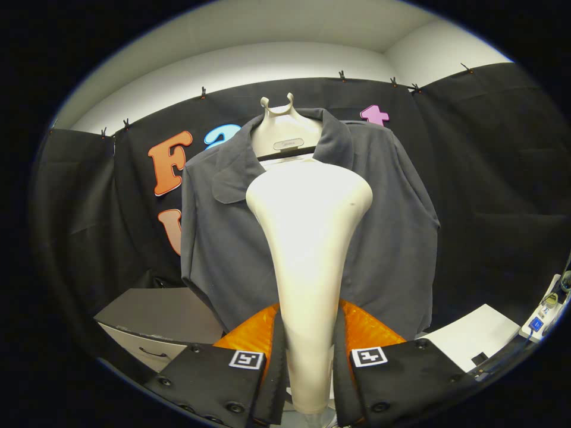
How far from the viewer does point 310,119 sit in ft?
1.11

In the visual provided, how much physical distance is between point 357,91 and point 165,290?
1.57 m

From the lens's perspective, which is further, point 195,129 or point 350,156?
point 195,129

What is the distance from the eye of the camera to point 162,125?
0.94 meters

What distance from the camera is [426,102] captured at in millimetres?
864

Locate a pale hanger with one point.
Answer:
(283,128)

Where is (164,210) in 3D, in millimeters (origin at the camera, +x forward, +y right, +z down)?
(987, -714, -30)

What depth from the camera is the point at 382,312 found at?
0.30 meters

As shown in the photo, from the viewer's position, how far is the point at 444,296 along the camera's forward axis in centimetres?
89.6

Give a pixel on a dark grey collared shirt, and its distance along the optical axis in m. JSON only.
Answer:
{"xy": [393, 238], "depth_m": 0.299}

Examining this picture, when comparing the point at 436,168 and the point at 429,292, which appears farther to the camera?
the point at 436,168

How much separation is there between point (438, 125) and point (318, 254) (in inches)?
55.39

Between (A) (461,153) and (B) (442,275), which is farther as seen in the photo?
(B) (442,275)

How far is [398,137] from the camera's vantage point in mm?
974

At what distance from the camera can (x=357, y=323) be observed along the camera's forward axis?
91 millimetres

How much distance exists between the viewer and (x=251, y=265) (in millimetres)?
310

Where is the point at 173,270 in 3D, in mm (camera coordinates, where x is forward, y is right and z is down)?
(1064, -740, 404)

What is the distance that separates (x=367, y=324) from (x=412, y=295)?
0.974 ft

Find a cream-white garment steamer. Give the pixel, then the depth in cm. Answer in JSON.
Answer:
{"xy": [309, 249], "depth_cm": 11.5}

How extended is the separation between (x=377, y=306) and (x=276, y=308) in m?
0.28
